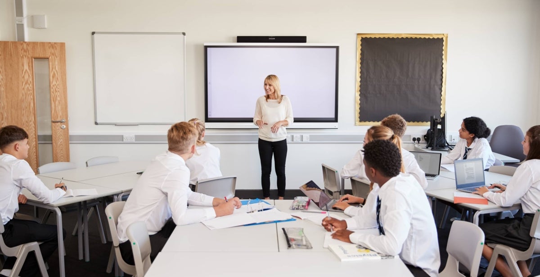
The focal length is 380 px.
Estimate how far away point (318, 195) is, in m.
2.279
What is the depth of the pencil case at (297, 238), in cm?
181.0
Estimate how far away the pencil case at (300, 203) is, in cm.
234.0
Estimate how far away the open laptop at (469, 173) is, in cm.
293.2
